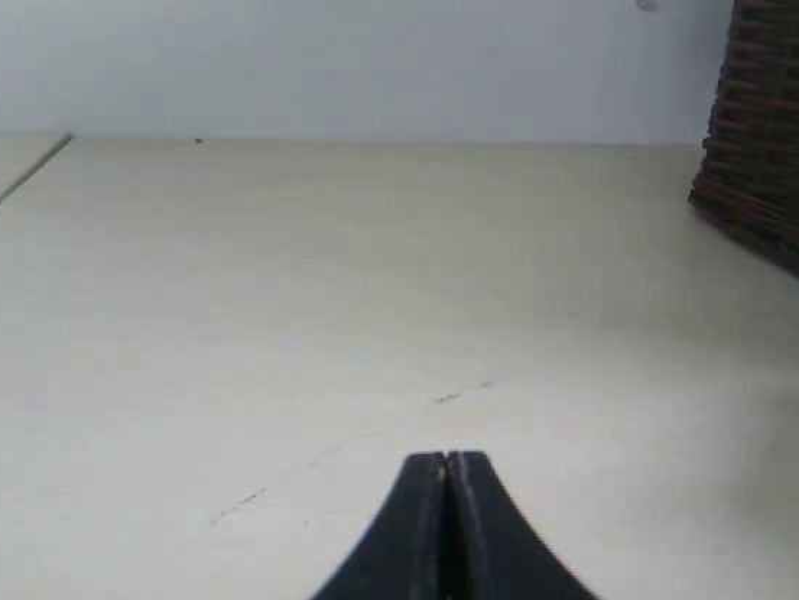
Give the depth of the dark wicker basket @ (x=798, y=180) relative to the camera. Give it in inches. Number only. 18.4
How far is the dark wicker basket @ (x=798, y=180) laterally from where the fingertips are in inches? right by 9.2
